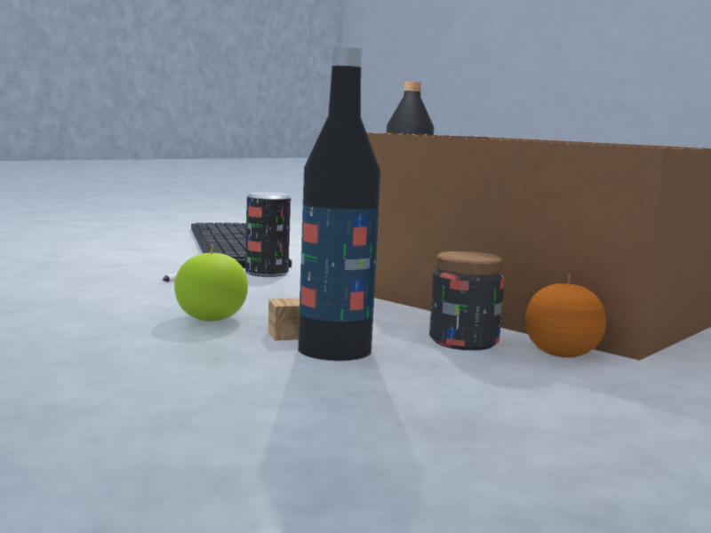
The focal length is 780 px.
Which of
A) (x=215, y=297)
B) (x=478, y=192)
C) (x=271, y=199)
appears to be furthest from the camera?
(x=271, y=199)

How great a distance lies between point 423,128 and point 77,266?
25.12 inches

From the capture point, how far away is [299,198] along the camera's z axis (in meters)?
2.400

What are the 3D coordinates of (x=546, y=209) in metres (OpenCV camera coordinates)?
(0.213, -0.064, 0.871)

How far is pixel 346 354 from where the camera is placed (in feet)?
2.520

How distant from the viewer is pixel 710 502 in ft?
1.650

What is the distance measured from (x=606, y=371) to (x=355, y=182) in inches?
12.26

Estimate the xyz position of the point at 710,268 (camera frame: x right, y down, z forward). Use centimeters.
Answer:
(42.9, 0.3, 94.3)

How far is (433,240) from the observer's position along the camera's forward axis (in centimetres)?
98.1

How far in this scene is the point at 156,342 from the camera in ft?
2.634

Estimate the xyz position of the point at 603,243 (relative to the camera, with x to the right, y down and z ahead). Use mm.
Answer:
(264, -24, 830)

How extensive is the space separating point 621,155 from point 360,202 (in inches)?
11.13

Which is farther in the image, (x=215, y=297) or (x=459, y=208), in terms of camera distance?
(x=459, y=208)

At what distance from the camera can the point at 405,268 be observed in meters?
1.016

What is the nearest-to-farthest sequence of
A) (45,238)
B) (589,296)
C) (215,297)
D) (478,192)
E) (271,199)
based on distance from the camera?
(589,296) < (215,297) < (478,192) < (271,199) < (45,238)

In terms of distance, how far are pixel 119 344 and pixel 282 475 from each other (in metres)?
0.342

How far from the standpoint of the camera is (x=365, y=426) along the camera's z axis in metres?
0.603

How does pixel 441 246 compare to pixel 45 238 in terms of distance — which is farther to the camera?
pixel 45 238

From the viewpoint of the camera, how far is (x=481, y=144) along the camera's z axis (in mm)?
919

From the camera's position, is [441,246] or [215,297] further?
[441,246]

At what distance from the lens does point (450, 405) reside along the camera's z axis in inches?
25.91

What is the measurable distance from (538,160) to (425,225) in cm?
17.6

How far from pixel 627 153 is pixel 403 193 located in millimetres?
300
